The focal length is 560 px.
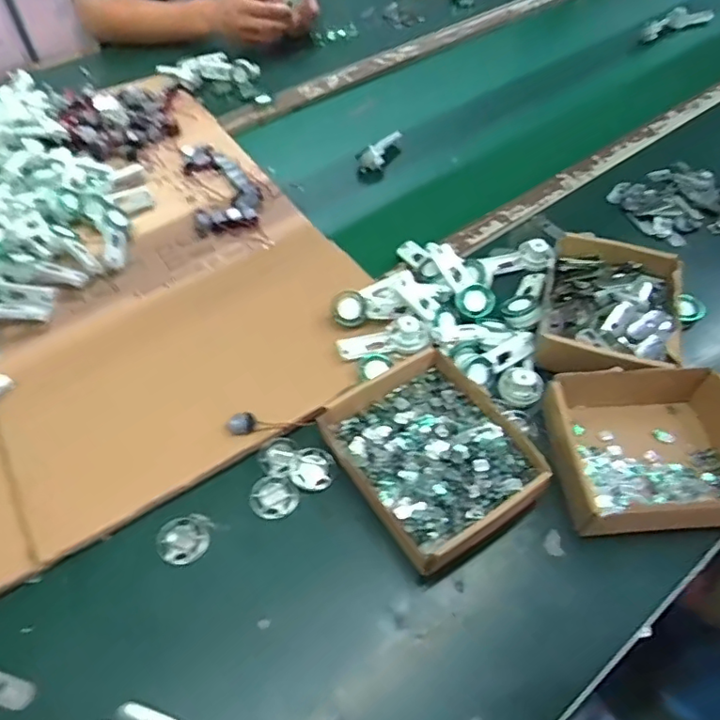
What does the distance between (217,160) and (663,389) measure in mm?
644

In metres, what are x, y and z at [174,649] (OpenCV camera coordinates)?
(-0.149, 0.232, 0.451)

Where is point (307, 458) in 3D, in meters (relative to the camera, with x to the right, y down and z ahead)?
(-0.049, 0.093, 0.534)

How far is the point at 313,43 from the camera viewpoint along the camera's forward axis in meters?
1.082

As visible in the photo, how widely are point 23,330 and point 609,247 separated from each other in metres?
0.677

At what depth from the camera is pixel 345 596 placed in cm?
47.2

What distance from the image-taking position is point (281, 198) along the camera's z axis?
767mm

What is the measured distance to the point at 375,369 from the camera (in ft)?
1.884

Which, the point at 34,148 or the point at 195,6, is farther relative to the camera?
the point at 195,6

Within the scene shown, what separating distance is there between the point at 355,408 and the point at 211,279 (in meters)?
0.267

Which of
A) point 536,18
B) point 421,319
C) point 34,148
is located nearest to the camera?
point 421,319

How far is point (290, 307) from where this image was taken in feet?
2.224

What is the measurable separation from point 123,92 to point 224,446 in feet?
2.022

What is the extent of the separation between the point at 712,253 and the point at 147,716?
2.571 ft

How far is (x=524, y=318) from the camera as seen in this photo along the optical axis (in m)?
0.617

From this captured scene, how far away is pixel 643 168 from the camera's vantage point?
79.0 cm

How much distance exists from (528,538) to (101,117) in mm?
809

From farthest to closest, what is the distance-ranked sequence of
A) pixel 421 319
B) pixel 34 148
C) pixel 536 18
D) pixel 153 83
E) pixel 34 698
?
1. pixel 536 18
2. pixel 153 83
3. pixel 34 148
4. pixel 421 319
5. pixel 34 698

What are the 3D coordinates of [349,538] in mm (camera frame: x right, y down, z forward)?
(-10, 160, 505)

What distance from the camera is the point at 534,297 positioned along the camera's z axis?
2.046 feet

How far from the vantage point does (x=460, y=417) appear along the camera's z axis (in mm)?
539

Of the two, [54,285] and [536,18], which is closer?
[54,285]

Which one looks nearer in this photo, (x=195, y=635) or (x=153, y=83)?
(x=195, y=635)
